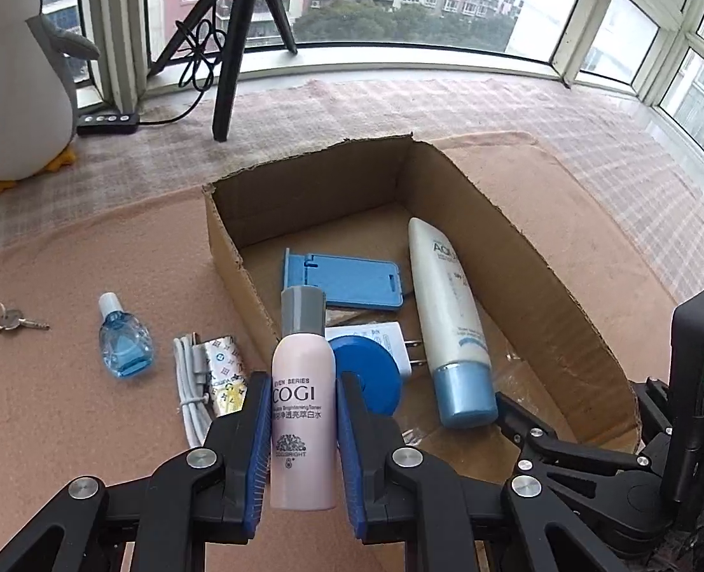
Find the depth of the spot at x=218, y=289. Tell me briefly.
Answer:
The spot at x=218, y=289 sits 237 millimeters from the camera.
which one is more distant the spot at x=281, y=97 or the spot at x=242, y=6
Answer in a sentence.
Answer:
Given the spot at x=281, y=97 and the spot at x=242, y=6, the farther one from the lens is the spot at x=281, y=97.
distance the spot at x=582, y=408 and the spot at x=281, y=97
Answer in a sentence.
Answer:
The 3D distance between the spot at x=582, y=408 and the spot at x=281, y=97 comes to 408 millimeters.
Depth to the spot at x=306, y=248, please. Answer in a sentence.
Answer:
The distance from the camera to the spot at x=306, y=248 is 264 millimeters.
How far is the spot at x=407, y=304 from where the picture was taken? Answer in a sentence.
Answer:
In this image, the depth of the spot at x=407, y=304 is roughly 255 millimeters.
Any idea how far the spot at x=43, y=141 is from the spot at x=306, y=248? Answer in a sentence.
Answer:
distance from the spot at x=43, y=141 to the spot at x=306, y=248 is roughly 246 millimeters
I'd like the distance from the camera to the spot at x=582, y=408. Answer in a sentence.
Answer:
Along the camera's viewing axis, the spot at x=582, y=408 is 219 millimeters out.
